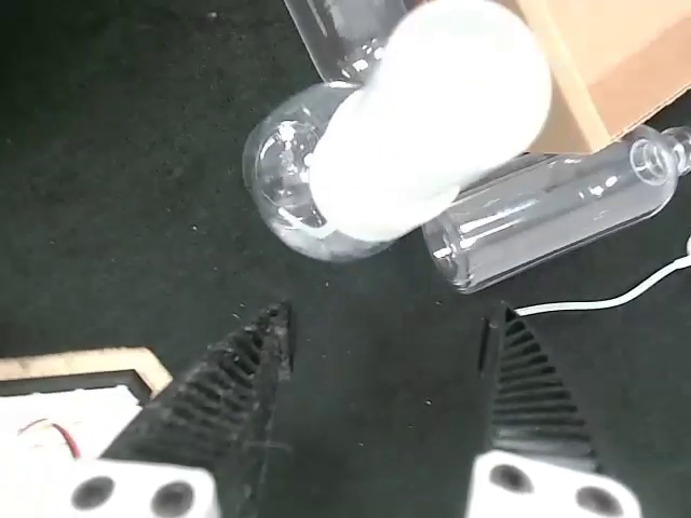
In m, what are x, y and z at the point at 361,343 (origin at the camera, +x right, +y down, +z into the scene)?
(0.009, 0.038, 0.211)

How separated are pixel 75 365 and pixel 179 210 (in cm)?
7.2

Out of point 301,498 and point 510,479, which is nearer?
point 510,479

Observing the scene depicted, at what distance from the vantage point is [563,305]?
0.223m

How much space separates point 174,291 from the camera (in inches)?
7.54

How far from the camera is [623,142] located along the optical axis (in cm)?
18.0

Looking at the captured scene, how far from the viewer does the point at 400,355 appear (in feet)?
0.706

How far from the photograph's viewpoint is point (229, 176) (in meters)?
0.186

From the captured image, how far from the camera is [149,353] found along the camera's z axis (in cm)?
19.4

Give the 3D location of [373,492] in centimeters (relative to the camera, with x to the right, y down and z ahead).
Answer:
(1.5, 10.9, 22.4)

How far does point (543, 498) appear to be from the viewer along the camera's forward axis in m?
0.073

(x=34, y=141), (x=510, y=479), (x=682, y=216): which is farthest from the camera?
(x=682, y=216)

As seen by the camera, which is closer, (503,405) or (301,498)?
(503,405)

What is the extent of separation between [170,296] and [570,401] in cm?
14.8

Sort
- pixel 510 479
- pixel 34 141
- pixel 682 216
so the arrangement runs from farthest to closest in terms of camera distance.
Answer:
1. pixel 682 216
2. pixel 34 141
3. pixel 510 479

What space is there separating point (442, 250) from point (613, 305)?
0.337ft

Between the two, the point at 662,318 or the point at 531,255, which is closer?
the point at 531,255

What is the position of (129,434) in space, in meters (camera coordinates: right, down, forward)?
(-0.037, 0.032, 0.087)

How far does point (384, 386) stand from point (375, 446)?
2.8cm

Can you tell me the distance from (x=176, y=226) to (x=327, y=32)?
89 millimetres

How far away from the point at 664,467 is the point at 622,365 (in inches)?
2.77

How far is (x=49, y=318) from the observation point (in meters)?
0.185

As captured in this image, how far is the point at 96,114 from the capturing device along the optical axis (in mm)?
174
